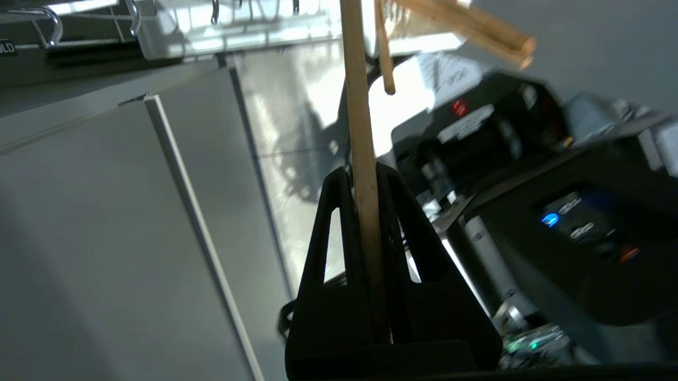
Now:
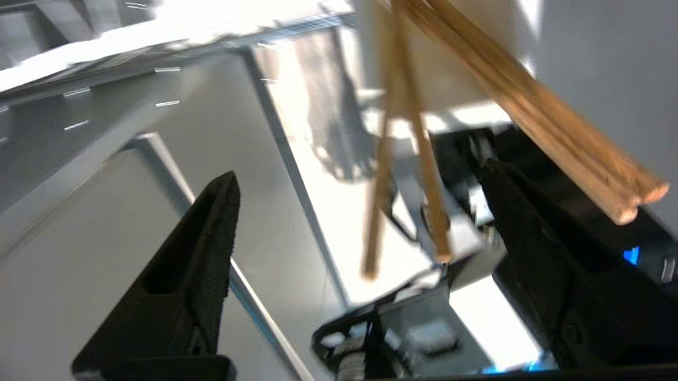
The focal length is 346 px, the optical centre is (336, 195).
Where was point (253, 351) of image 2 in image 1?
[217, 331]
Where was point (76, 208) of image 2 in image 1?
[91, 128]
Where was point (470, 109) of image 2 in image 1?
[434, 35]
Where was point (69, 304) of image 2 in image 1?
[76, 204]
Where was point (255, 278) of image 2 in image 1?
[224, 263]
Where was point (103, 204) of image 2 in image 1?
[111, 135]
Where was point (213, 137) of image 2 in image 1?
[200, 124]
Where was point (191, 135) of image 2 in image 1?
[184, 114]
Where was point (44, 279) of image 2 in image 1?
[61, 172]
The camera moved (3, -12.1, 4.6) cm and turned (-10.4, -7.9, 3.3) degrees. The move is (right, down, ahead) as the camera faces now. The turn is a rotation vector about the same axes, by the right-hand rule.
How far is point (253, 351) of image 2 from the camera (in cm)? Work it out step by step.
Match in image 1: (217, 331)
Lens distortion: small
Without the rotation = (217, 331) rotated by (10.4, 7.9, -3.3) degrees = (279, 264)
Disparity in y = 264 - 351 = -87 px
Pixels from centre = 264 - 195 = 69 px
Depth = (focal length * move down - pixels from centre * move ahead) / disparity = (346 * (-12.1) - 69 * 4.6) / (-87) = (-4186.6 - 317.4) / (-87) = -4504 / (-87) = 51.8 cm
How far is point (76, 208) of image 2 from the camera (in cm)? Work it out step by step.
Match in image 1: (91, 128)
Lens distortion: small
Without the rotation = (91, 128) rotated by (10.4, 7.9, -3.3) degrees = (142, 81)
Disparity in y = 81 - 208 = -127 px
Pixels from centre = 81 - 195 = -114 px
Depth = (focal length * move down - pixels from centre * move ahead) / disparity = (346 * (-12.1) - (-114) * 4.6) / (-127) = (-4186.6 - (-524.4)) / (-127) = -3662.2 / (-127) = 28.8 cm
